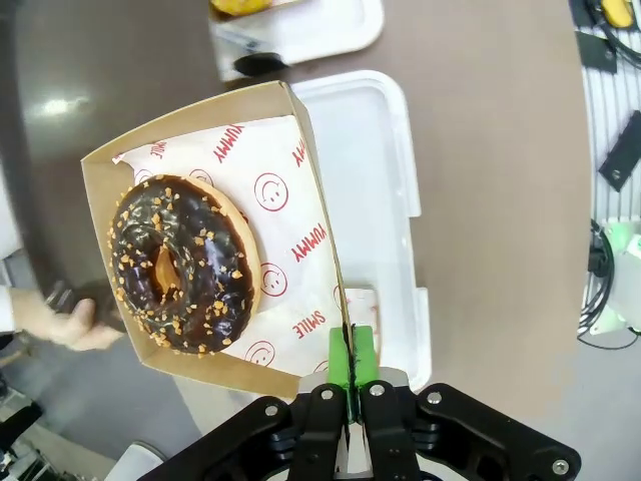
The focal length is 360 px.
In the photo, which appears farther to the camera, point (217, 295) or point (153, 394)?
point (153, 394)

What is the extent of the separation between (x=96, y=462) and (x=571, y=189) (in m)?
4.374

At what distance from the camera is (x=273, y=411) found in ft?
0.318

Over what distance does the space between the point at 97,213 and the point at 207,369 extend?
0.354 ft

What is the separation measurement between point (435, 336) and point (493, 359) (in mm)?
108

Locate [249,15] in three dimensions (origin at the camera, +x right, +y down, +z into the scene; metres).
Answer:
(-0.088, -0.288, 0.387)

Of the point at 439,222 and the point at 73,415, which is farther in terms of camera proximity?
the point at 73,415

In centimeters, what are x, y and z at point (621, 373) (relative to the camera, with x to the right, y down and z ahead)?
(100.7, 42.8, 85.4)

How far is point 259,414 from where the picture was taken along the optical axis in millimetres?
96

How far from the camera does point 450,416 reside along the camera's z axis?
90mm

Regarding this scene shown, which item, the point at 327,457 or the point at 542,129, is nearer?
the point at 327,457

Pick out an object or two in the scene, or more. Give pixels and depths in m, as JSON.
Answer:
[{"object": "donut", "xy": [181, 265], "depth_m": 0.152}, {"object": "box wall", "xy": [191, 124], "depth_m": 0.149}]

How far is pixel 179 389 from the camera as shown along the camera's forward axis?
194.7 centimetres

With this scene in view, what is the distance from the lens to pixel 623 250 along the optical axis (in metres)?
0.512

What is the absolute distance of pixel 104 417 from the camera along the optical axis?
7.842 ft

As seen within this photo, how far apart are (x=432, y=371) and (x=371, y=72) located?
0.440 m

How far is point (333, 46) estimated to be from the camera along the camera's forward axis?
0.379 meters

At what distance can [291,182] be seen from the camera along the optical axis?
0.148 meters
